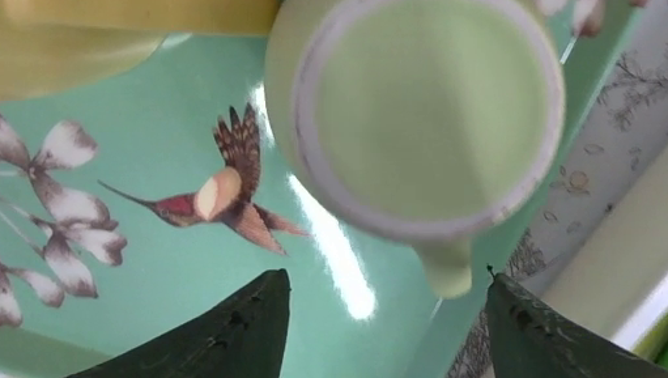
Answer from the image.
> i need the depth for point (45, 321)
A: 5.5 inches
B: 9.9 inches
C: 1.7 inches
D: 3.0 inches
B
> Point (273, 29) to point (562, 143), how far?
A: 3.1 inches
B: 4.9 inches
B
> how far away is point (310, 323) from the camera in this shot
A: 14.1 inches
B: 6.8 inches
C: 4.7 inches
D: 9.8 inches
D
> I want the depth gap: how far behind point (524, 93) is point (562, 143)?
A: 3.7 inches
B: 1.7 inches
A
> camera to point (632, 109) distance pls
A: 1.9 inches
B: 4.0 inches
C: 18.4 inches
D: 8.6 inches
D
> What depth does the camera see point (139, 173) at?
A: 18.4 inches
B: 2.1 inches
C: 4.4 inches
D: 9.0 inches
D
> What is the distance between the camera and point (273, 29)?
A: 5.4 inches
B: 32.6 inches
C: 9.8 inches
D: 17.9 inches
A
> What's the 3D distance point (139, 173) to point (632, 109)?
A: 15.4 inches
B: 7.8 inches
B
